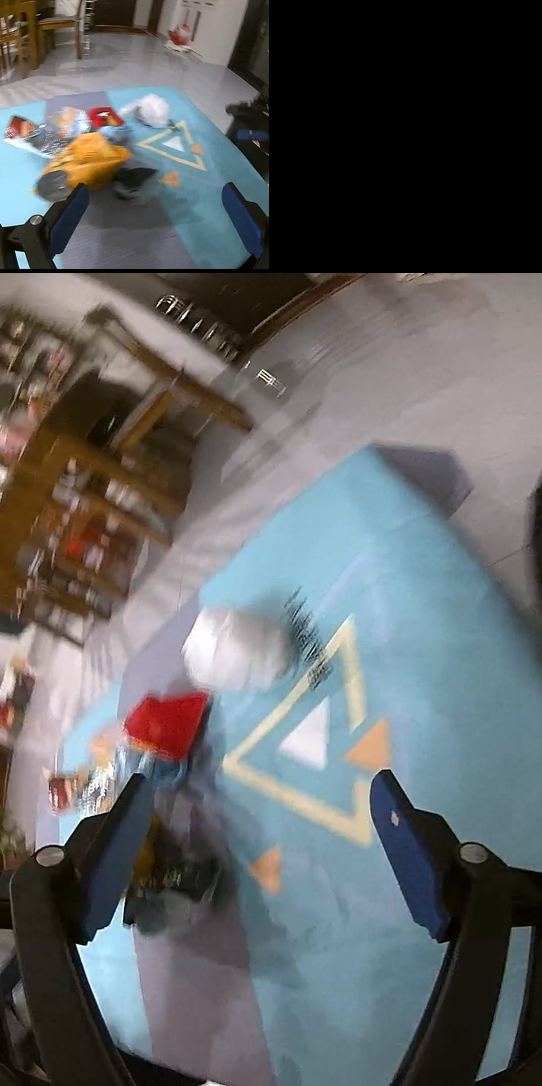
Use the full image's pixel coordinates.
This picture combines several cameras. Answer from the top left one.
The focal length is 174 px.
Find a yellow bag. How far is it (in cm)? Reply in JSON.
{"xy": [88, 162], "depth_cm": 20.2}
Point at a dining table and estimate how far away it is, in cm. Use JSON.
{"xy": [32, 26], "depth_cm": 94.0}
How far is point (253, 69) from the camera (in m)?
2.086
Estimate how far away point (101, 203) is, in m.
0.236
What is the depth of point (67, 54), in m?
1.586
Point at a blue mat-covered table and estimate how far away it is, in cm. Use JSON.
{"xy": [190, 198], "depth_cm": 27.0}
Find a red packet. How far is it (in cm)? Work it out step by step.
Position in the image: (104, 117)
Edge pixels: (89, 119), (118, 115)
Size in the image = √((118 - 89)² + (119 - 115)²) = 29 px
Real size ≈ 5.5 cm
Distance = focal length × real size / size in the image = 174 × 5.5 / 29 = 33.0 cm
